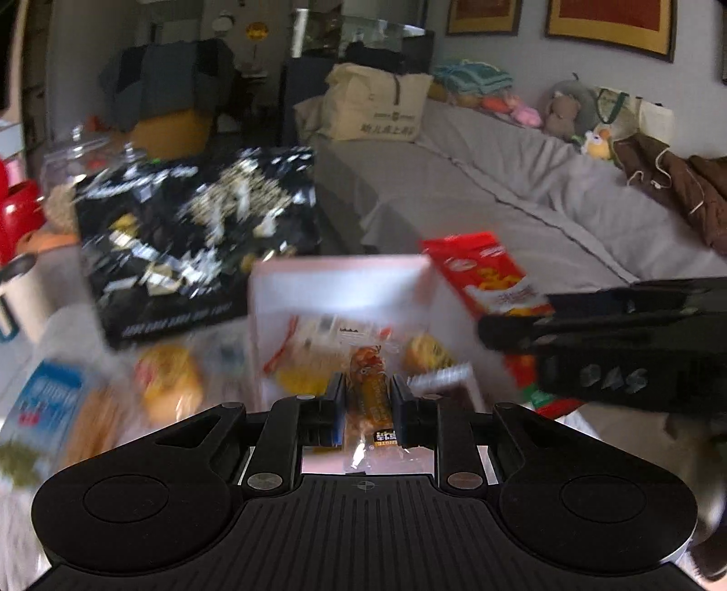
Point to a yellow bun packet.
=> <171, 387>
I wonder if the point at <553, 132> is further away from the camera than the large black snack bag at pixel <196, 241>. True or false?
=> true
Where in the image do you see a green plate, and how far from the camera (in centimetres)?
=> no green plate visible
Report the depth value at the small orange-brown snack packet at pixel <370, 391>. Use centimetres.
=> 13.3 cm
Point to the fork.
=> not in the image
